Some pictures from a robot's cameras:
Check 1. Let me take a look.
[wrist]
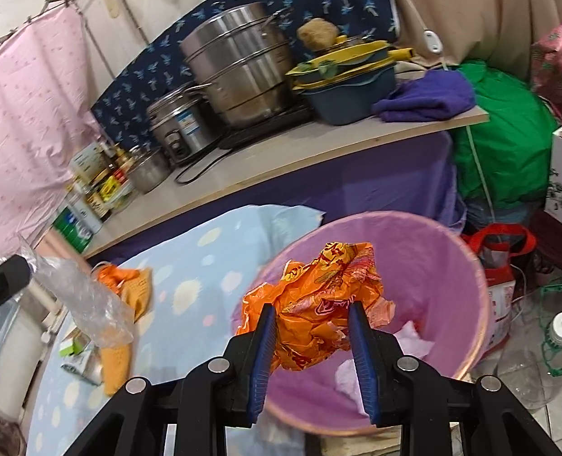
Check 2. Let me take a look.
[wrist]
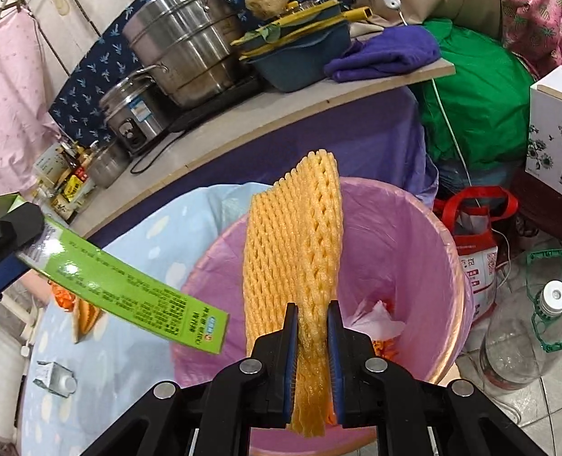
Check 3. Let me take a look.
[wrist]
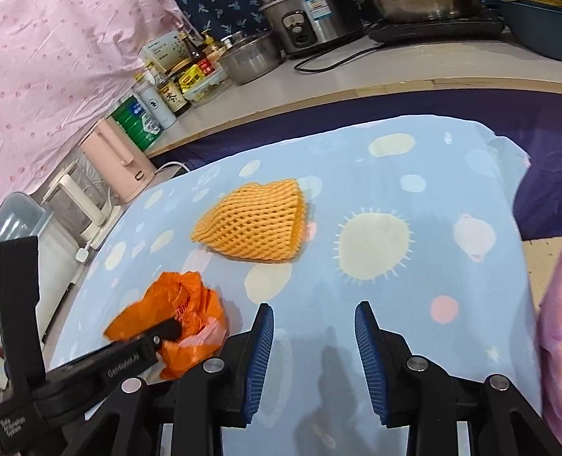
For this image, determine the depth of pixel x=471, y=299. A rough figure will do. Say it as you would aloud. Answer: One hundred forty-eight millimetres.
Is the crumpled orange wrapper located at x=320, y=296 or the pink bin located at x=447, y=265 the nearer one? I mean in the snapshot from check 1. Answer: The crumpled orange wrapper.
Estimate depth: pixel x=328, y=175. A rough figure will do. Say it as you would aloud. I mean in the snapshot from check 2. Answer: One hundred thirty-two millimetres.
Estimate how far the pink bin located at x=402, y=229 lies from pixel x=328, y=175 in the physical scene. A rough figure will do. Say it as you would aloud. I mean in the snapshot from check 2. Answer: One hundred thirty-two millimetres.
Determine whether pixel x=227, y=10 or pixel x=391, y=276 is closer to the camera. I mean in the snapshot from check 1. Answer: Pixel x=391, y=276.
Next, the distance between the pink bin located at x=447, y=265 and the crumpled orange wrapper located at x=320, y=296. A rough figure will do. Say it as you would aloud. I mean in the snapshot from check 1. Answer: Two hundred seven millimetres.
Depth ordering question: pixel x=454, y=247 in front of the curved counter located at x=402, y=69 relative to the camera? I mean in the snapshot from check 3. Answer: Yep.
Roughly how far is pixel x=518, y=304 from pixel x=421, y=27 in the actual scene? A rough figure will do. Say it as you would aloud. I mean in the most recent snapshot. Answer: Five hundred twenty millimetres.
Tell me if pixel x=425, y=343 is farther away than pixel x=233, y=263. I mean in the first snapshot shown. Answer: Nope.
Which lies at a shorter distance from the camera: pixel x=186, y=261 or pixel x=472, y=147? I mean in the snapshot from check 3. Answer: Pixel x=472, y=147.
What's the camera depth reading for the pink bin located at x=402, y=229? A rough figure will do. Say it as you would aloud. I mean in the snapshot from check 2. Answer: Two hundred thirty-one millimetres.
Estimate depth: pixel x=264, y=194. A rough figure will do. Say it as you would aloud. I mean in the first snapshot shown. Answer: Six hundred thirty-two millimetres.
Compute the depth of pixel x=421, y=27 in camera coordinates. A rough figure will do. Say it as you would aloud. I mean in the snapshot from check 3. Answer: Three hundred eighty-five millimetres.
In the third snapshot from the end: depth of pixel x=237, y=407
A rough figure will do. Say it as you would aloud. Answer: Sixty-four millimetres.
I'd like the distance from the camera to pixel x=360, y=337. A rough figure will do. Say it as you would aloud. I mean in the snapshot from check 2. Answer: Ninety millimetres.
